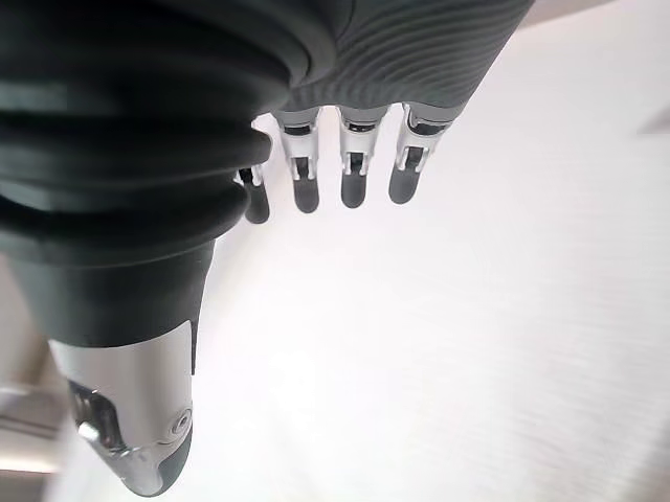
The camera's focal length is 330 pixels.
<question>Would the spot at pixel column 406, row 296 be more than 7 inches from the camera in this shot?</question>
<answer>Yes</answer>
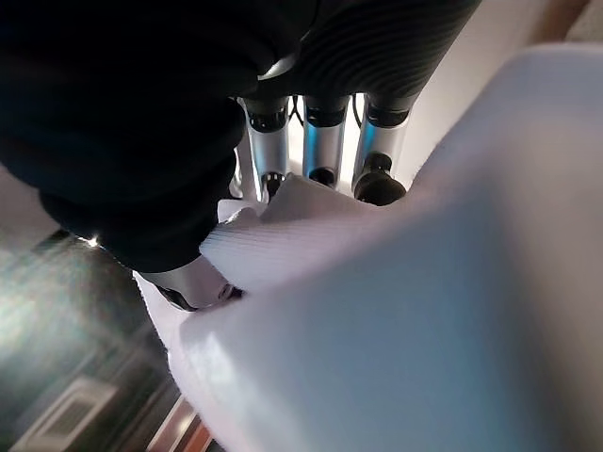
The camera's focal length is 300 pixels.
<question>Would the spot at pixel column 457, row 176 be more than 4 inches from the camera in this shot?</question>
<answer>No</answer>
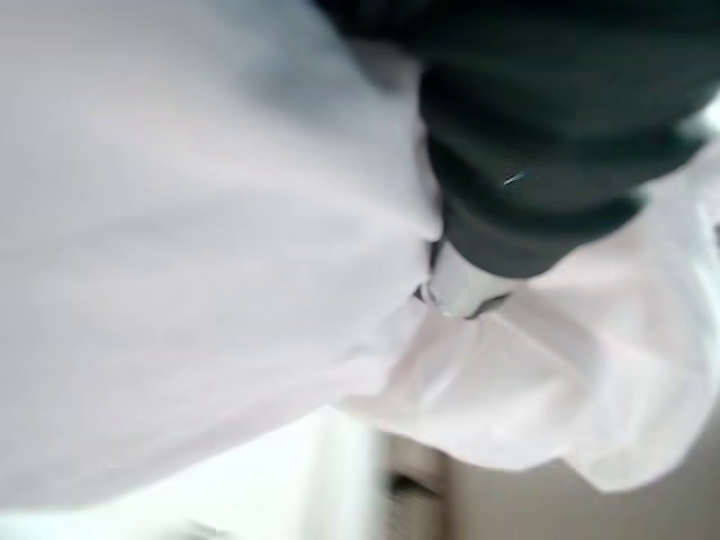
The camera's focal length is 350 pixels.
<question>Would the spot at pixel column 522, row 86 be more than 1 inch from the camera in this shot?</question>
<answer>Yes</answer>
